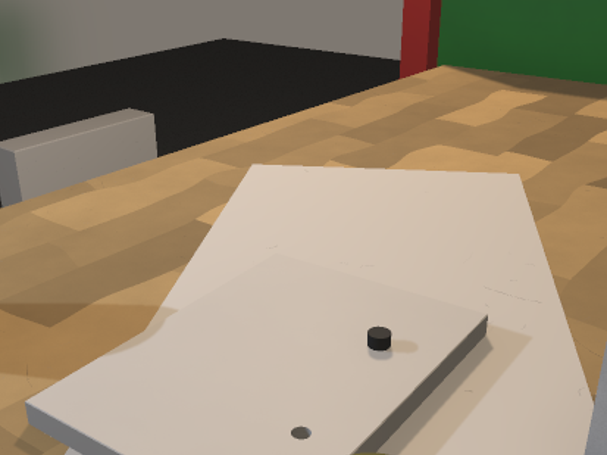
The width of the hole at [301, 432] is 0.9 cm.
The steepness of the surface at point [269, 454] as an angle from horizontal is 0°.
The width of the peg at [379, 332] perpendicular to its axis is 1.2 cm.
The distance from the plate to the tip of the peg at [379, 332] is 0.7 cm.
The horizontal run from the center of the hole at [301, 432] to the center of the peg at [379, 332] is 8.3 cm.
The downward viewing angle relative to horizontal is 23°.
